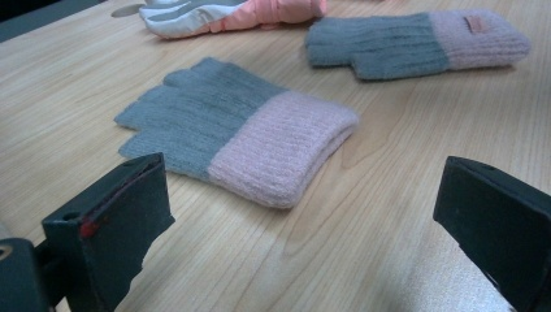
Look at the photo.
**How far is the spot at (x=476, y=172) to the spot at (x=338, y=47)? Report lengths in cm.**
18.8 cm.

**Measure how much further back the spot at (x=322, y=53) is relative to the spot at (x=476, y=172). Report lengths in cm.**
15.8 cm.

**Tell me which of the spot at (x=92, y=53) and the spot at (x=239, y=243) is more distant from the lens.**
The spot at (x=92, y=53).

**the spot at (x=338, y=47) further from lens than the spot at (x=82, y=286)**
Yep.

**How far is the spot at (x=309, y=17) from where the picture was taken? Report lengths in cm.**
27.4 cm.

**I'm wondering how far the spot at (x=239, y=243) is from the spot at (x=82, y=286). Report lengths in cm.**
7.5 cm.

